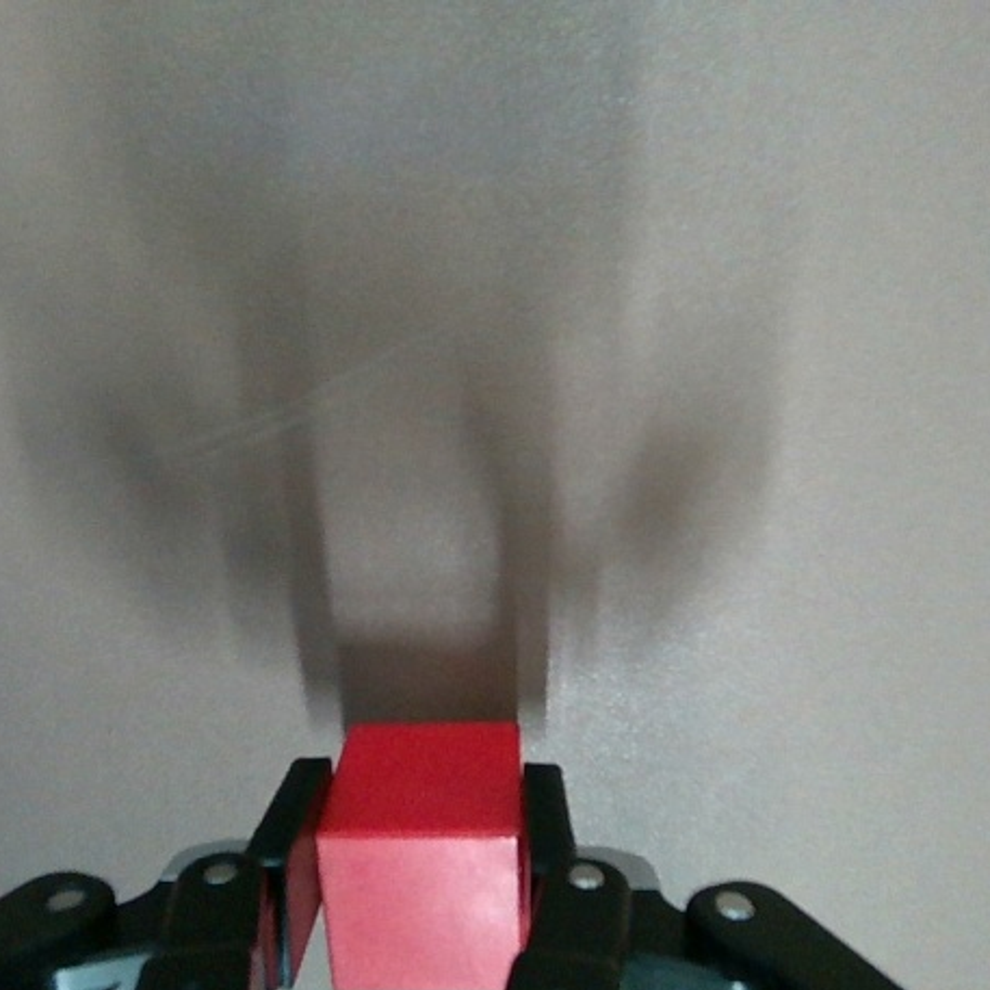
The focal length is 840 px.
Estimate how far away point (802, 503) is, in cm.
15.6
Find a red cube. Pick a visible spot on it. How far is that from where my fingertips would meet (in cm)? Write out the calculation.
Where the fingertips would meet: at (426, 846), depth ≈ 16.4 cm
Red cube: at (423, 913), depth ≈ 13.4 cm
Ahead = object depth - fingertip depth = 13.4 - 16.4 = -3.0 cm
Right of the fingertips ≈ 0.1 cm
Down from the fingertips ≈ -0.1 cm
Straight-line distance = √(ahead² + right² + down²) = √((-3.0)² + 0.1² + (-0.1)²) = 3.0 cm
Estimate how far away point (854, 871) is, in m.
0.179
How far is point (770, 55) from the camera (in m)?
0.135
